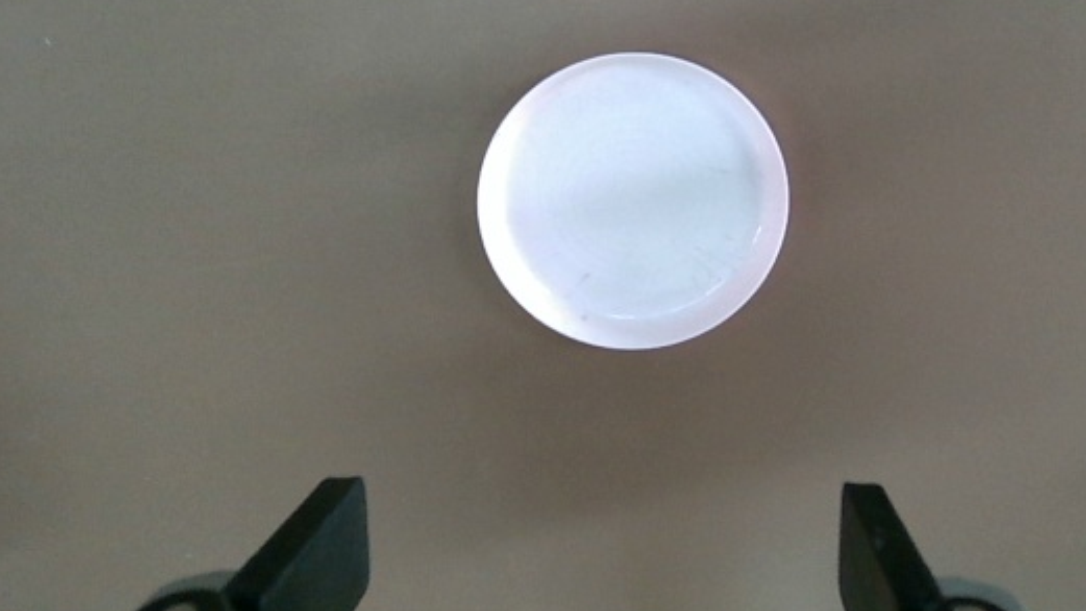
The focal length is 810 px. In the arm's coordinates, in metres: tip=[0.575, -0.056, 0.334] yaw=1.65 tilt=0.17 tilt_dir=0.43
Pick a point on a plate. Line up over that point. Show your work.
Plate: at (632, 182)
Going straight down, the gripper lands at: (605, 156)
Error right in the image ≈ 0.016 m
Error up in the image ≈ -0.017 m
Image right, in the arm's axes = (cos(yaw), sin(yaw)) = (cos(1.65), sin(1.65)) = (-0.079, 0.997)
Image up, in the arm's axes = (-sin(yaw), cos(yaw)) = (-0.997, -0.079)
Move = error right * image right + error up * image up = 0.016 * (-0.079, 0.997) + (-0.017) * (-0.997, -0.079) = (0.016, 0.017) m
New position = tip + move = (0.575, -0.056) + (0.016, 0.017) = (0.591, -0.039) m
Distance to move = sqrt(0.016^2 + 0.017^2) = 0.023 m
Lined up already (within 0.02 m)? 0.023 >= 0.02, so no
